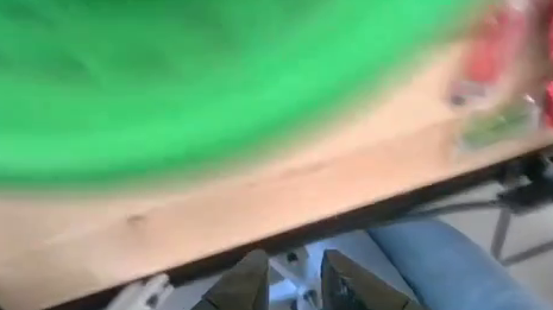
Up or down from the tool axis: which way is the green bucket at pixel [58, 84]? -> Shift up.
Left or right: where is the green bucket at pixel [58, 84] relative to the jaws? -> From what I can see, left.
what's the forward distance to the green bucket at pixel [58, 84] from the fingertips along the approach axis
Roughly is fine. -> Roughly 0.10 m ahead of the tips.
